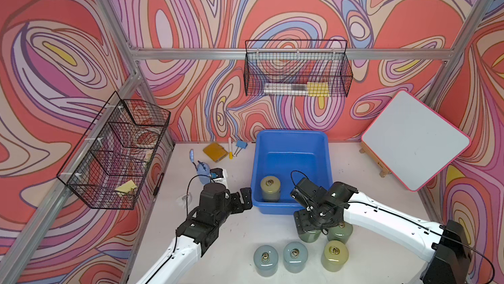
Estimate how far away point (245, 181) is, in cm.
107.2
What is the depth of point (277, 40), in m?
0.903
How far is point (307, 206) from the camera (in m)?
0.629
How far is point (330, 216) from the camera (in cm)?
55.1
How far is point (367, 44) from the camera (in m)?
0.913
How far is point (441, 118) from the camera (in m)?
0.912
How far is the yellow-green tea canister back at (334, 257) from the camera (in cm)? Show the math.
Real size ≈ 8.8 cm
Edges: (321, 257), (348, 257)
Apparent size = 348 - 321 = 27 px
Focal length ≈ 250 px
Depth = focal length * real size / apparent size = 250 * 8.8 / 27 = 81.5 cm
